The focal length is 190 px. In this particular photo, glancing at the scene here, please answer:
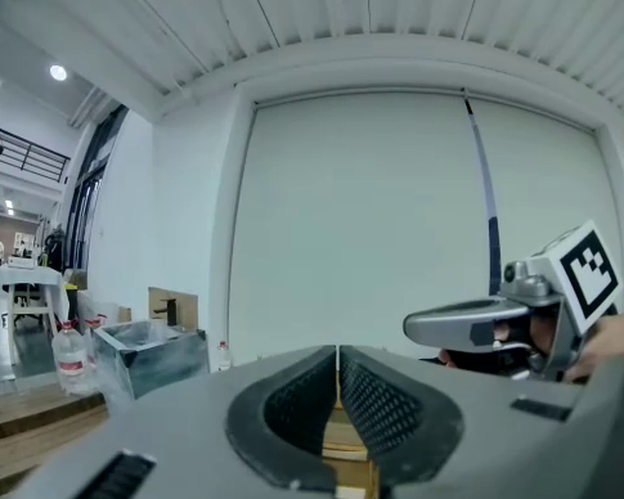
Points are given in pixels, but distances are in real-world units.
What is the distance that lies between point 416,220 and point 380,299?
1.701ft

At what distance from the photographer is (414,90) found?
1116 millimetres

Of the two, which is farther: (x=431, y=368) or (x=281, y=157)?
(x=281, y=157)

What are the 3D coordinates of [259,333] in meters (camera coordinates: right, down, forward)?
(-0.350, 0.549, 1.199)

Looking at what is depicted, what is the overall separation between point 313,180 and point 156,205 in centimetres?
134.5

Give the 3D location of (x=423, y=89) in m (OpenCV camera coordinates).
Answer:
(0.838, -1.254, 1.079)

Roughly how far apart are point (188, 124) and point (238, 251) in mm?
1333

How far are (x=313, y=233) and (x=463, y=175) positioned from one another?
1.071 metres

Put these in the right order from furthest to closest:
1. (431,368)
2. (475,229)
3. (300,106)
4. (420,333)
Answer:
(300,106), (475,229), (420,333), (431,368)

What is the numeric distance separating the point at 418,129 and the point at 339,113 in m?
0.603

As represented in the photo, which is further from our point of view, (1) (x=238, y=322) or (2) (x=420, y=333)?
(1) (x=238, y=322)

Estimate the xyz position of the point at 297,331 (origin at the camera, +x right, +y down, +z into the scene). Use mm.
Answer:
(-93, 504, 1144)

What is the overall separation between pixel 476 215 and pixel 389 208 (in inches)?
22.74

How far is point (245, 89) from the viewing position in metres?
1.338

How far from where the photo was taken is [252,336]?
1.206 metres

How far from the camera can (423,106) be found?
110.8 cm

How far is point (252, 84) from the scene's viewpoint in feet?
4.228

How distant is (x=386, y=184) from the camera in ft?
3.669

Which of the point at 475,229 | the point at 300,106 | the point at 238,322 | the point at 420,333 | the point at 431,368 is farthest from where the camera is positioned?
the point at 300,106

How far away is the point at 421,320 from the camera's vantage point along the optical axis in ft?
0.480

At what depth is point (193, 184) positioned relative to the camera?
1.291m

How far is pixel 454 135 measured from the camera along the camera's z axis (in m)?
1.026

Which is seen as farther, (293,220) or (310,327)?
(293,220)
